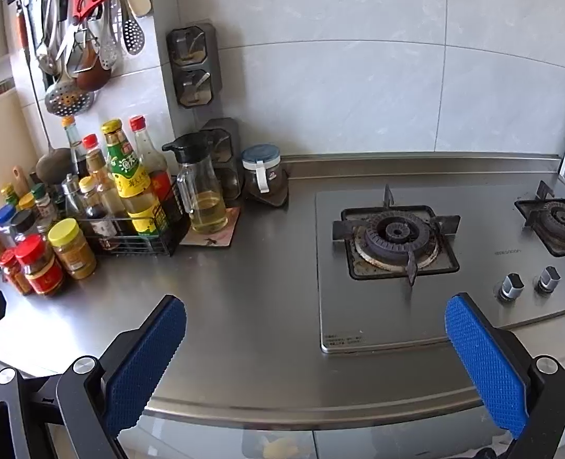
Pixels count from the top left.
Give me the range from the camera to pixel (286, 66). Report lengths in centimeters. 64.4 centimeters.
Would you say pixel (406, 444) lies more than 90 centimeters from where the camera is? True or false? False.
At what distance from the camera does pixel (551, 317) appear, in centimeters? 37.9 centimeters.
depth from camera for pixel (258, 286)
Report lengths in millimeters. 532 millimeters.
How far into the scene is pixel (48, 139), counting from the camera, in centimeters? 57.8 centimeters.
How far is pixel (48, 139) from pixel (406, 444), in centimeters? 107.6 centimeters.
